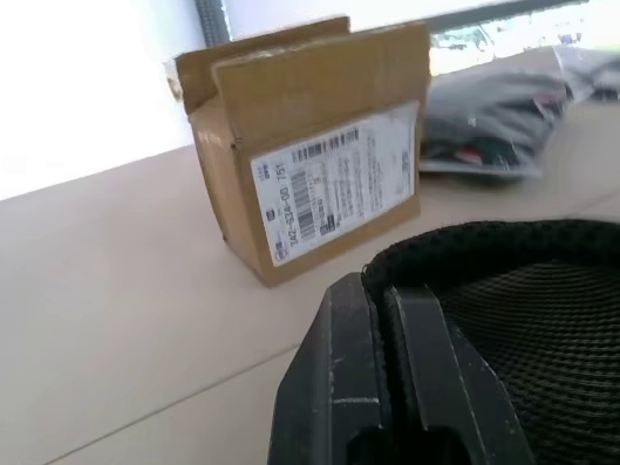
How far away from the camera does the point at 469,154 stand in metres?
0.319

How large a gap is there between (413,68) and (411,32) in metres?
0.020

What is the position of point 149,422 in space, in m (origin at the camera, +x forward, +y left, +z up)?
(0.202, 0.071, -0.084)

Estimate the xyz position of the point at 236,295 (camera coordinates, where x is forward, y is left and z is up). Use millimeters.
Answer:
(277, 44, -38)

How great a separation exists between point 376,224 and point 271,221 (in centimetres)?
7.9

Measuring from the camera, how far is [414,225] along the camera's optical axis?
12.27 inches

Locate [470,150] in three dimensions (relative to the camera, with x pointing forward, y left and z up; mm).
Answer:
(319, -111, 57)

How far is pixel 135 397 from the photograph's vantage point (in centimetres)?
21.4

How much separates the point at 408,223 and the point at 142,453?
0.210 meters

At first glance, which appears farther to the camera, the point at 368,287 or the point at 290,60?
the point at 290,60

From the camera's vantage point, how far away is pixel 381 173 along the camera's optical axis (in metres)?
0.285

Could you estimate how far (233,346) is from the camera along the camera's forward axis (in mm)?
240

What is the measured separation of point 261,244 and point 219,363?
0.228 feet

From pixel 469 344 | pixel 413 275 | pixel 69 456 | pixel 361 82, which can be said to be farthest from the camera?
pixel 361 82

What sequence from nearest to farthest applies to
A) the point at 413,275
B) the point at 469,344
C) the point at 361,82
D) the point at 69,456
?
the point at 469,344, the point at 413,275, the point at 69,456, the point at 361,82

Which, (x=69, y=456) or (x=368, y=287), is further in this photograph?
(x=69, y=456)

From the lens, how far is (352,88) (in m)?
0.247

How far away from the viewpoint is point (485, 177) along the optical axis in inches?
13.56

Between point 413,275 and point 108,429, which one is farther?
point 108,429

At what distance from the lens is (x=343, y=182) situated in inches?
10.68

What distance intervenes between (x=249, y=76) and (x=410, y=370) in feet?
0.603

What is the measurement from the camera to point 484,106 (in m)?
0.344
